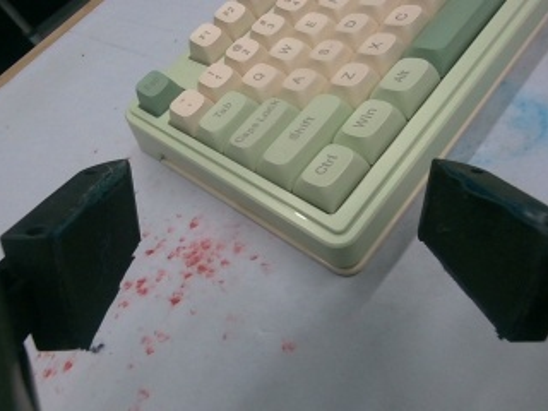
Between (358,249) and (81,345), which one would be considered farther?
(358,249)

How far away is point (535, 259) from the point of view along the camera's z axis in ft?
0.229

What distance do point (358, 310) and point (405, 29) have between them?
0.112 metres

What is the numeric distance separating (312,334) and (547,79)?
137 mm

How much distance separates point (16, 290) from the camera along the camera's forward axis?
6.4cm

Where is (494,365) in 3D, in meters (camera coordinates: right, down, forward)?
(0.062, 0.045, 0.106)

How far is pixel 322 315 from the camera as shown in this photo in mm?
129

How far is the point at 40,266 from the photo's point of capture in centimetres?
6.6

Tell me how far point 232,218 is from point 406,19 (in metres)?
0.110

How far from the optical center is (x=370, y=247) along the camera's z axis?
0.424 ft

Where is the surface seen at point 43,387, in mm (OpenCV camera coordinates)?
(-95, 75, 148)

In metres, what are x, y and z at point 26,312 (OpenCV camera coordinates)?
(-0.045, 0.020, 0.066)

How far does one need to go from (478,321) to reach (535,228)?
0.054 meters

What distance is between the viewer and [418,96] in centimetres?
13.7

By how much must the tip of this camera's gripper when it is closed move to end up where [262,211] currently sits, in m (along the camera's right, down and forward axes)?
(-0.005, 0.007, 0.033)

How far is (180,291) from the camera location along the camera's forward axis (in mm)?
153

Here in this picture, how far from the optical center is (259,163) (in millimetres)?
141

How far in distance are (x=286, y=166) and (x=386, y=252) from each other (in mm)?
47

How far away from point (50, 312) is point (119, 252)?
2.2 centimetres

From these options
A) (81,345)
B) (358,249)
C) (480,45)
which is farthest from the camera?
(480,45)

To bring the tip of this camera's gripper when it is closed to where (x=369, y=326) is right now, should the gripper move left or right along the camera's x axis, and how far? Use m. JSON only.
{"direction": "right", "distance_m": 0.030}

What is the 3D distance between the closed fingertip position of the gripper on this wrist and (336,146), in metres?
0.034

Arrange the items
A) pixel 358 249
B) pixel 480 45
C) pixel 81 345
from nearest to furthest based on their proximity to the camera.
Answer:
1. pixel 81 345
2. pixel 358 249
3. pixel 480 45

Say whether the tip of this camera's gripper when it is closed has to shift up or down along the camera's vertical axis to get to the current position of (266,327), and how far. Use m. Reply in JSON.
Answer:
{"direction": "down", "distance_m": 0.048}

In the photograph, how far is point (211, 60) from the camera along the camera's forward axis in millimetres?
186

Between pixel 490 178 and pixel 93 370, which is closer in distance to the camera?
pixel 490 178

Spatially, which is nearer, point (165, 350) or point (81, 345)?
point (81, 345)
